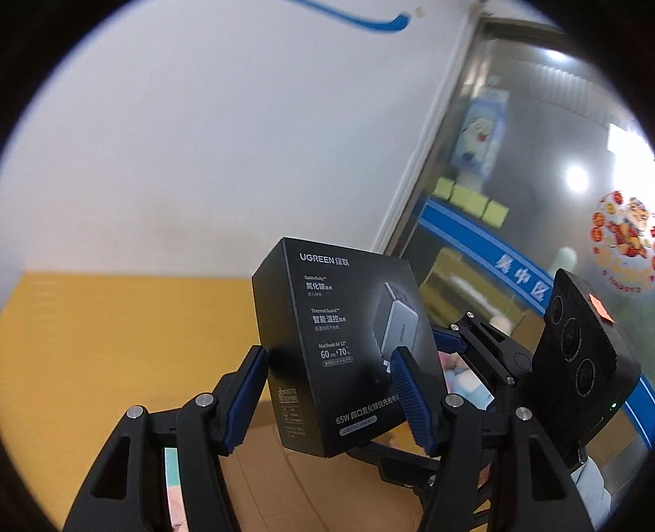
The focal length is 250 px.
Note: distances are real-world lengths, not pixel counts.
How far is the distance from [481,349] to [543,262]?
0.688 metres

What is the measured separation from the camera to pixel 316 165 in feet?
2.209

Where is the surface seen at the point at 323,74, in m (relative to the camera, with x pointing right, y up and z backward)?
(-0.013, 0.556, -0.502)

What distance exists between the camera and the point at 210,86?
0.404 meters

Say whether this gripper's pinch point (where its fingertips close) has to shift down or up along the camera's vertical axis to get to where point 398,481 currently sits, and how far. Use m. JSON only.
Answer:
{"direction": "down", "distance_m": 0.052}

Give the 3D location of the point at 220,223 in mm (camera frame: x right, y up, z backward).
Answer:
(-299, 163, -640)

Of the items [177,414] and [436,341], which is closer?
[177,414]

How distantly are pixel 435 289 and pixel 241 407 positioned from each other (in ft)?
3.069

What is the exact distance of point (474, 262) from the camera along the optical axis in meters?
0.756

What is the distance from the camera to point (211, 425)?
6.1 cm

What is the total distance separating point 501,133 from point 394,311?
0.919 m

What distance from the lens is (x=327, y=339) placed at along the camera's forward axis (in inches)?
3.84

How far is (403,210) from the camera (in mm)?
922

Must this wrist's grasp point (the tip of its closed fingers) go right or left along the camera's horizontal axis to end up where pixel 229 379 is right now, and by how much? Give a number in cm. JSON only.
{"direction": "left", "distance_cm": 3.5}

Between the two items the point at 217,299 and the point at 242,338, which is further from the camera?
the point at 217,299

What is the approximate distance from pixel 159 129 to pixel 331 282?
0.612 metres

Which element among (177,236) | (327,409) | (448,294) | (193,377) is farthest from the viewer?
(448,294)

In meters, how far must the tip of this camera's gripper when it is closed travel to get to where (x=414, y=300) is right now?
0.055

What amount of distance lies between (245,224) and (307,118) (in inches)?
13.65

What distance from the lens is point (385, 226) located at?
3.092 ft

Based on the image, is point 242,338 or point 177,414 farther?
point 242,338

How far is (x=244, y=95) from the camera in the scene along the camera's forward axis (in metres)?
0.459

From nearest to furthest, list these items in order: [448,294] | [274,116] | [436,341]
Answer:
[436,341]
[274,116]
[448,294]

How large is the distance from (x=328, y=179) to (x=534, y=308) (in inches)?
29.70

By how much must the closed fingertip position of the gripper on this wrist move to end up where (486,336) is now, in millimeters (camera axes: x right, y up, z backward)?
(109, -2, -16)

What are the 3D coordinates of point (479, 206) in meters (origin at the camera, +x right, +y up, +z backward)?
(0.520, 0.261, -0.725)

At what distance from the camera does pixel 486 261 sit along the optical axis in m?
0.714
